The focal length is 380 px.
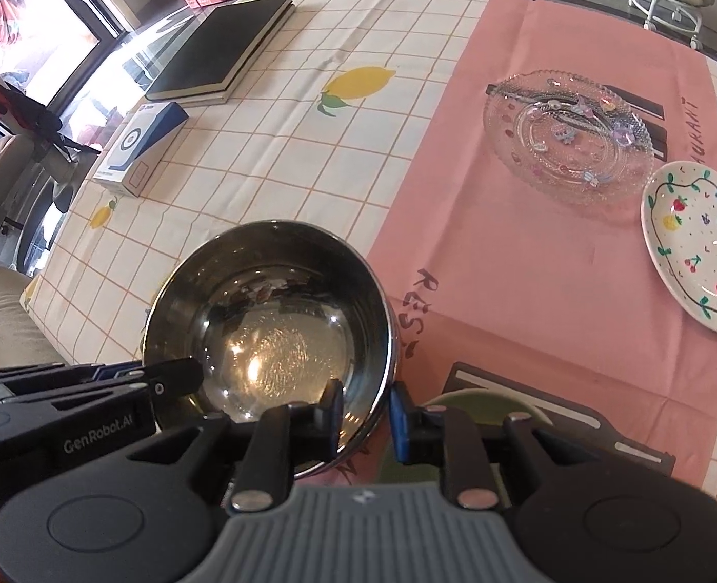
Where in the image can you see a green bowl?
(474, 405)

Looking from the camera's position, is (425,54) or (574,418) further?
(425,54)

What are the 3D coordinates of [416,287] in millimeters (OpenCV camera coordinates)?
(39, -3, 260)

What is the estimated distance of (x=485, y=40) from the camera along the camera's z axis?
329mm

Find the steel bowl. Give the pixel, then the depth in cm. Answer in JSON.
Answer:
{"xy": [269, 323], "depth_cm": 18.8}

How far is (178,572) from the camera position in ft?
0.121

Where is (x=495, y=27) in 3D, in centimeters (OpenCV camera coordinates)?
(15.0, -29.3, 33.4)

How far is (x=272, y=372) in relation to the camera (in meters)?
0.181

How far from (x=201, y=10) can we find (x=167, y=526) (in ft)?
7.037

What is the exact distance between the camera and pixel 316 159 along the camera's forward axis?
1.054ft

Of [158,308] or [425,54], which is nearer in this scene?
[158,308]

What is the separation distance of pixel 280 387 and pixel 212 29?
52.0 centimetres

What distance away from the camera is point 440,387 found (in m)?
0.234

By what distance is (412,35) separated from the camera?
35.6 centimetres

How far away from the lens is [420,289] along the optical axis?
0.848 ft

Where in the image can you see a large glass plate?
(566, 132)

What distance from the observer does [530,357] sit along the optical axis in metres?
0.226

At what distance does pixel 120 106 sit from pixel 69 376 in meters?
1.718

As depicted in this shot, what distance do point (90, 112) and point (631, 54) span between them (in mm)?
2106

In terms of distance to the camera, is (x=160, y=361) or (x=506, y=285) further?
(x=506, y=285)
